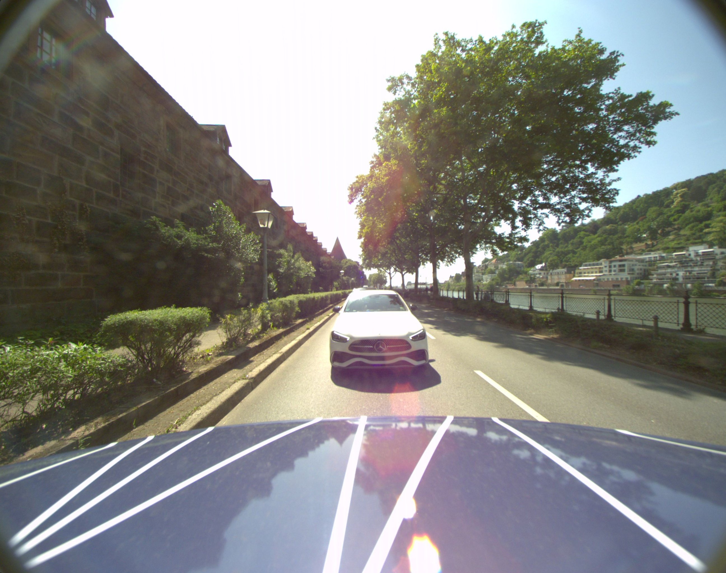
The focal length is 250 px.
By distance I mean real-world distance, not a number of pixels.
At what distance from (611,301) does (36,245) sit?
18.5 meters

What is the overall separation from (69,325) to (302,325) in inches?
234

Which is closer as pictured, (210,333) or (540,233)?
(210,333)

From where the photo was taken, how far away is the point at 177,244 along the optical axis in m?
8.29

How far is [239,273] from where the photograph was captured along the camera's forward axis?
479 inches

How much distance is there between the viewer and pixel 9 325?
5.54 m

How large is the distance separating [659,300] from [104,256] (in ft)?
58.5

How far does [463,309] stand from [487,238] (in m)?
15.3

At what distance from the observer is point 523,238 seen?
25.4m

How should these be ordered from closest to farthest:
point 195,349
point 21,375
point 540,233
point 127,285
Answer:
1. point 21,375
2. point 195,349
3. point 127,285
4. point 540,233

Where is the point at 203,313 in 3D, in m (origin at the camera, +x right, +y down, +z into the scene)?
(-7.86, 1.18, 12.44)

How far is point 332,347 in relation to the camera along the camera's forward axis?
444 centimetres

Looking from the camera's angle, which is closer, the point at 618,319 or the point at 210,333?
the point at 210,333

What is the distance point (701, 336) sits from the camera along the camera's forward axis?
771 centimetres

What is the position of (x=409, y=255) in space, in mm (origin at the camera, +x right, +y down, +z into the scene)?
(9860, -7450, 55245)

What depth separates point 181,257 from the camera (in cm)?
871

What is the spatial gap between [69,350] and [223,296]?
19.1 feet

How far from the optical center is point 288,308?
814cm

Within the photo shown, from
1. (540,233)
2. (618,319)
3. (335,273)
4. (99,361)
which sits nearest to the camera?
(99,361)

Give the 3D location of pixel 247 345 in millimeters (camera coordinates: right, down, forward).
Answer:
(-2722, 1298, 5952)

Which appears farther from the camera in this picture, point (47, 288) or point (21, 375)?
point (47, 288)

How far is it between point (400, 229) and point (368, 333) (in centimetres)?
3891

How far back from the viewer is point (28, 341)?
199 inches
